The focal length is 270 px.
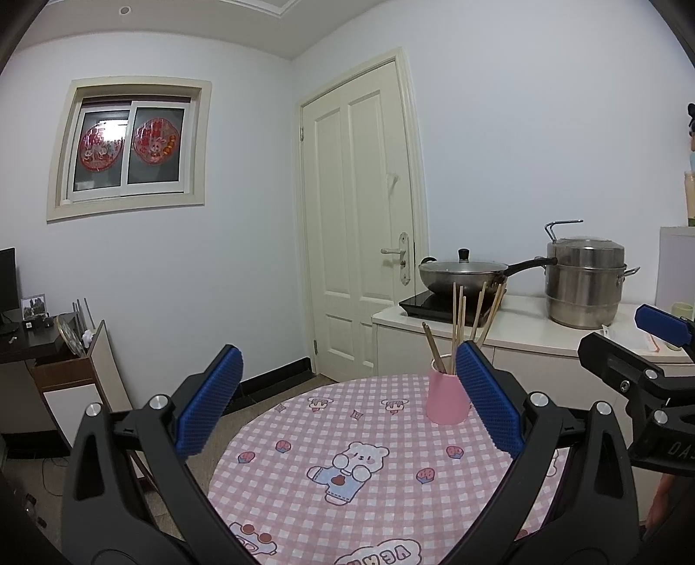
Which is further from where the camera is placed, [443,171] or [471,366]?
[443,171]

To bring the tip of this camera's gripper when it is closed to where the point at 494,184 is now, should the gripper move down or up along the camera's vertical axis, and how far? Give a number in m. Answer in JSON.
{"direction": "up", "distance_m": 0.368}

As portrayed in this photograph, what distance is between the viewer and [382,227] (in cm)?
134.9

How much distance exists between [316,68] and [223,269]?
1.516m

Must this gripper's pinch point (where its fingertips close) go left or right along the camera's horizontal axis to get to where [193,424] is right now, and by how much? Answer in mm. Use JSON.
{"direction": "left", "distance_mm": 51}

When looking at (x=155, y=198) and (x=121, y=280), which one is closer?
(x=121, y=280)

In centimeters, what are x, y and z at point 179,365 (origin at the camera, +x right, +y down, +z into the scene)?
(-100.2, 57.1, 126.9)

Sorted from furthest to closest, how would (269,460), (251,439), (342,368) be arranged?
1. (342,368)
2. (251,439)
3. (269,460)

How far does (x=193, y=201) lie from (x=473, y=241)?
4.792 ft

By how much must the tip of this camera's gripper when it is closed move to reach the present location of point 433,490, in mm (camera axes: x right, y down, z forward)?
(108, 254, 117)

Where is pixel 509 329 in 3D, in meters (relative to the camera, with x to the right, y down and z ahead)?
(0.417, 0.161, 0.606)

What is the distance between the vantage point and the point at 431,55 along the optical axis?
976mm

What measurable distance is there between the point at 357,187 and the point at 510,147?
82.9cm

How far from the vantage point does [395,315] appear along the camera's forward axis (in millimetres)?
819

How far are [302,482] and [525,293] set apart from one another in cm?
99.8

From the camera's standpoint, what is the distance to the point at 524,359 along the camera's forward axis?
51.0 cm

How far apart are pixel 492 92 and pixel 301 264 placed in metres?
1.539

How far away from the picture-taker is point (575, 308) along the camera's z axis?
51.6 cm

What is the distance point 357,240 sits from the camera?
58.21 inches

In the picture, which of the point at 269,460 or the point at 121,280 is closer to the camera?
the point at 269,460

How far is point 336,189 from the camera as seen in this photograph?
154.1cm

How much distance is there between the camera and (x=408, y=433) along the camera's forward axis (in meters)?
0.378

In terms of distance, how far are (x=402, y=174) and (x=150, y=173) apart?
4.646 ft

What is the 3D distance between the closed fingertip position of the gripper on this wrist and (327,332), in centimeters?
169.1

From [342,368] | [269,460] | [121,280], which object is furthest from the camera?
[342,368]

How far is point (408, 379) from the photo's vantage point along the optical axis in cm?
55.7

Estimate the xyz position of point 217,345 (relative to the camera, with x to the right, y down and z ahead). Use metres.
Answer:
(-0.810, 0.472, 1.452)
